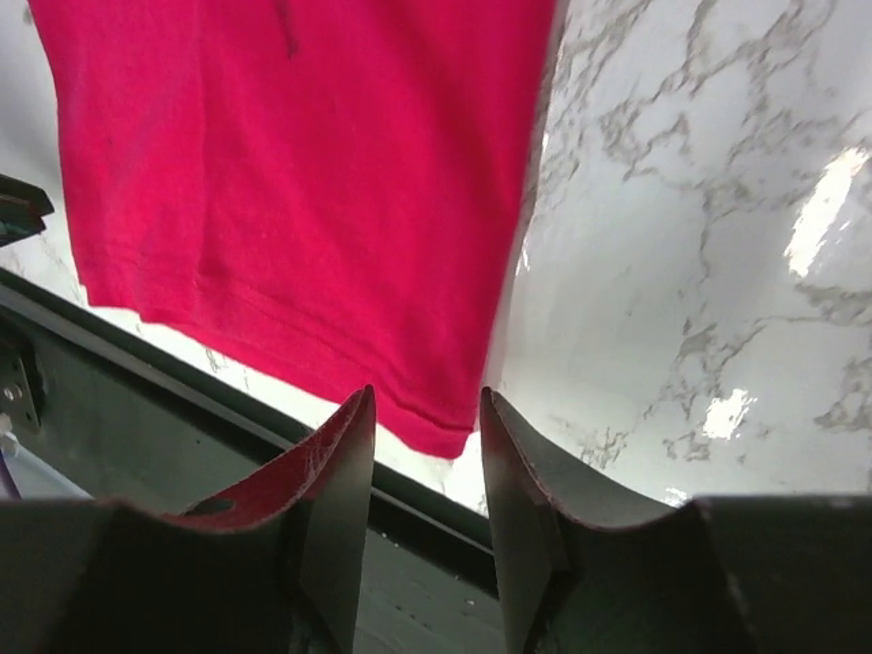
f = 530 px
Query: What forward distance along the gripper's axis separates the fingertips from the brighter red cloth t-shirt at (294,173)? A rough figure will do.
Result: 7 cm
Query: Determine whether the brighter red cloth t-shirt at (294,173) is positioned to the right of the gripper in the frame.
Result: No
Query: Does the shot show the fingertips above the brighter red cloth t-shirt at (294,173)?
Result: No
